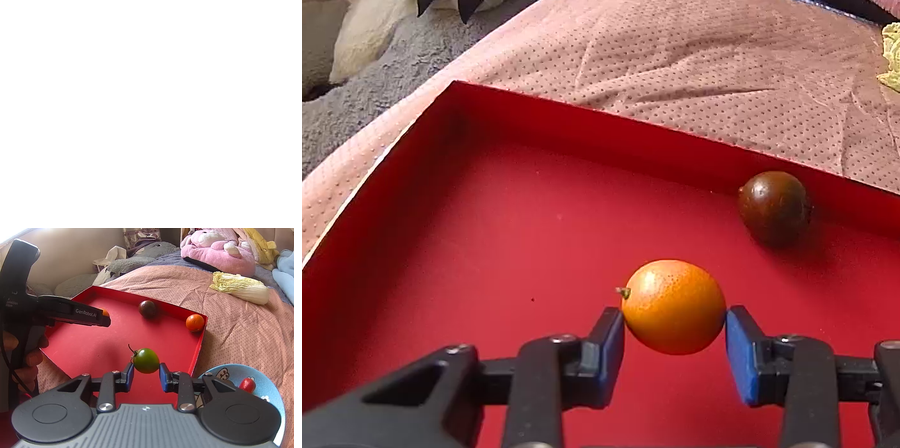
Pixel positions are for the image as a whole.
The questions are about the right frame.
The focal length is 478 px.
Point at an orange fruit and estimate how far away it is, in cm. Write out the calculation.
Location: (675, 307)
Endpoints: (666, 260), (680, 355)
Size in pixels = √((680 − 666)² + (355 − 260)²) = 96 px
True size ≈ 3.1 cm
Depth = focal length × true size ÷ size in pixels = 478 × 3.1 ÷ 96 = 15.4 cm
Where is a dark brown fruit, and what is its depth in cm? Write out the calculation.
Location: (775, 209)
Endpoints: (764, 172), (786, 247)
Size in pixels = √((786 − 764)² + (247 − 172)²) = 78 px
True size ≈ 4.2 cm
Depth = focal length × true size ÷ size in pixels = 478 × 4.2 ÷ 78 = 25.7 cm
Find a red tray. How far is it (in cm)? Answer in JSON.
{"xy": [511, 219], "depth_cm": 23.2}
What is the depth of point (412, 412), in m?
0.07
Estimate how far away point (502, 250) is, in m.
0.22
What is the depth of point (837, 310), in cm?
23.7
